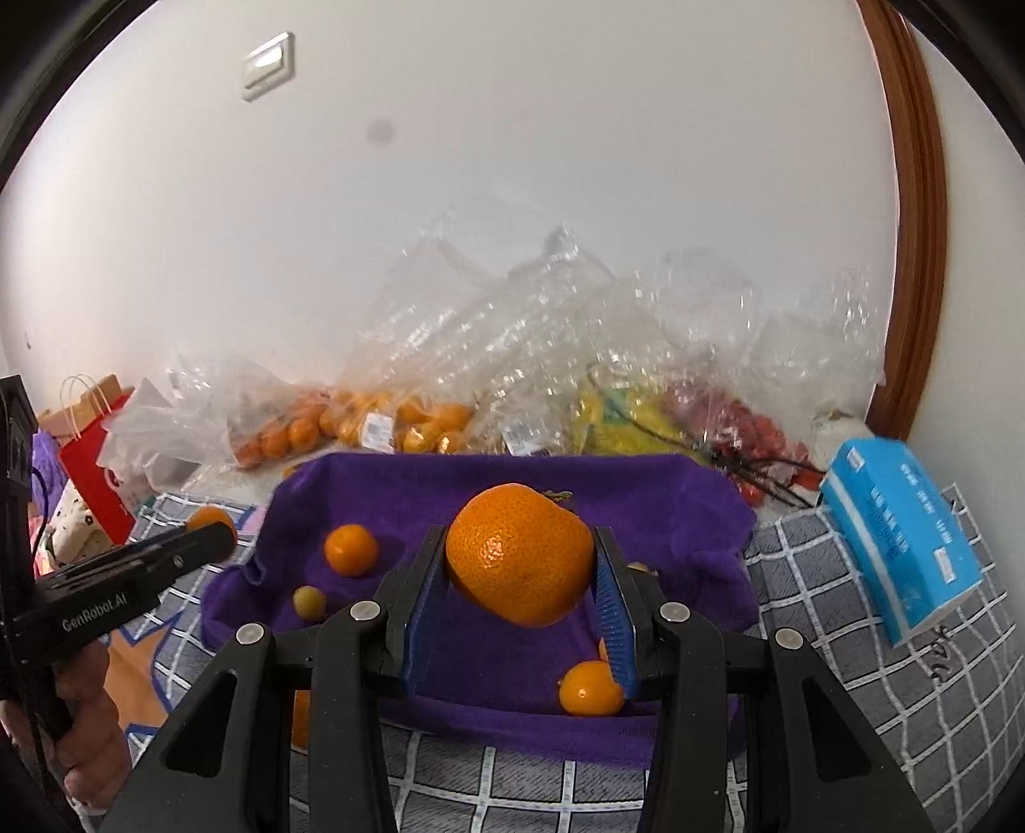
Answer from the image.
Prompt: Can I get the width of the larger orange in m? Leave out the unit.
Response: 0.042

